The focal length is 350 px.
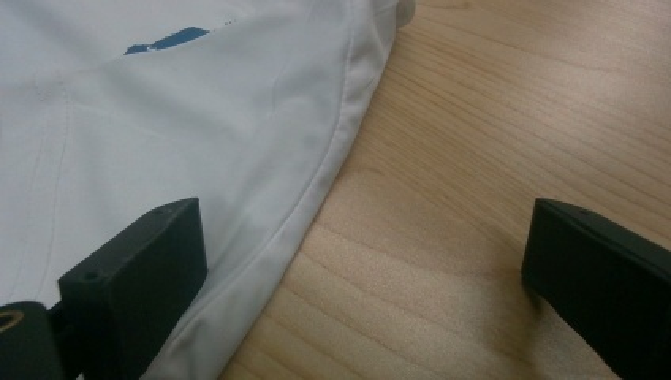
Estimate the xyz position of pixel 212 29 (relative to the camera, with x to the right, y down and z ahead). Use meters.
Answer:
(-0.051, -0.067, 0.143)

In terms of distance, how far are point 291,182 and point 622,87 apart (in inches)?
5.10

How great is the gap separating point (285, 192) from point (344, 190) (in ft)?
0.062

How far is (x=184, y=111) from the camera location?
119mm

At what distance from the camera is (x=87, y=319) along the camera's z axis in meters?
0.054

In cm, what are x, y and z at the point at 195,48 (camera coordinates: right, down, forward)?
(-5.2, -5.3, 12.7)

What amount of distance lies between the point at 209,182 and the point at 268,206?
0.070 ft

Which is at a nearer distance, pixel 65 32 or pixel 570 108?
pixel 570 108

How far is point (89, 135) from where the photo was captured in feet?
0.386

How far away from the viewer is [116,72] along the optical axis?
131 millimetres

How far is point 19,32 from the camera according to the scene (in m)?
0.146

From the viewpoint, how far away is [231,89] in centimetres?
12.0

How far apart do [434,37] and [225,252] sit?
11.8cm

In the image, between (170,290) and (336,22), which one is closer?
(170,290)

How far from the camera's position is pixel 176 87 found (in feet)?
0.401

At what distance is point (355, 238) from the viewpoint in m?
0.103

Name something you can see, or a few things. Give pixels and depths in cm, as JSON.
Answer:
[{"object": "cloth", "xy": [159, 119], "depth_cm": 12.0}]

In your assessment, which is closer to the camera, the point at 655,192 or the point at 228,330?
the point at 228,330
